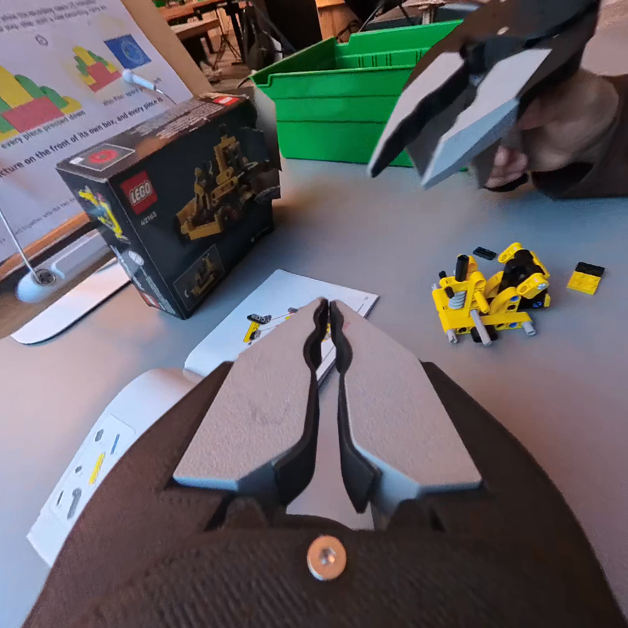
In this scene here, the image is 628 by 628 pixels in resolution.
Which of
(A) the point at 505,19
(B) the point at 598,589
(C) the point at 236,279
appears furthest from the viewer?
(C) the point at 236,279

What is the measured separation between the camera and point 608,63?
1.488ft

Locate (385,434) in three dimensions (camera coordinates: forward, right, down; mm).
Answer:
(72, 17, 28)

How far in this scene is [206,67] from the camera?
4.554m

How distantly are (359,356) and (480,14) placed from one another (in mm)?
268

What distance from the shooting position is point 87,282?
1.148ft

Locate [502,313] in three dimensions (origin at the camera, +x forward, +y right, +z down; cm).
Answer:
(20.9, 12.6, 0.0)

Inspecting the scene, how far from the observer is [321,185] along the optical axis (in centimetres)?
41.2

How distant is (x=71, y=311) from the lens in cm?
31.8

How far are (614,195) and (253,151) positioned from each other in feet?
1.051

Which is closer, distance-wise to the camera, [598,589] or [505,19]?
[598,589]

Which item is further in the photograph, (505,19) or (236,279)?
(236,279)

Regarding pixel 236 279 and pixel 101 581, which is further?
pixel 236 279

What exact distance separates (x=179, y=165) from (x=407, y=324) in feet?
0.629

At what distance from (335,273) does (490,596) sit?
25.4 cm

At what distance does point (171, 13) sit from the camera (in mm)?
3793

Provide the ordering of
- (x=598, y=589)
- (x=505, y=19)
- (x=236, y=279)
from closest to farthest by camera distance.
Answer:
(x=598, y=589) < (x=505, y=19) < (x=236, y=279)

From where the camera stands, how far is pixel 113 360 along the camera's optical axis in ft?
0.863

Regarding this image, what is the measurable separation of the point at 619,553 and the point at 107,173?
30.7 cm

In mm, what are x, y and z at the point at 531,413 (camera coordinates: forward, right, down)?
(168, 119, 55)

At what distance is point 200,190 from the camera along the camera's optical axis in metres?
0.254

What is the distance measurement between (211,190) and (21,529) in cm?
24.5

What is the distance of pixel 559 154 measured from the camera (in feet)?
0.818
